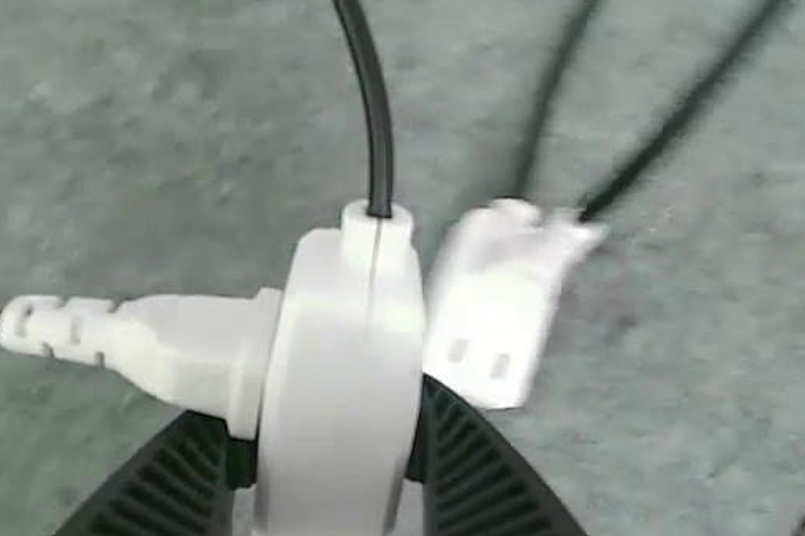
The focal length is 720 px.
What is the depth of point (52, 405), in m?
0.185
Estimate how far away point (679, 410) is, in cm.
21.5
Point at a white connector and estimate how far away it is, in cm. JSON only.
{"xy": [505, 261], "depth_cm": 18.5}
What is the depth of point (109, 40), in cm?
20.2
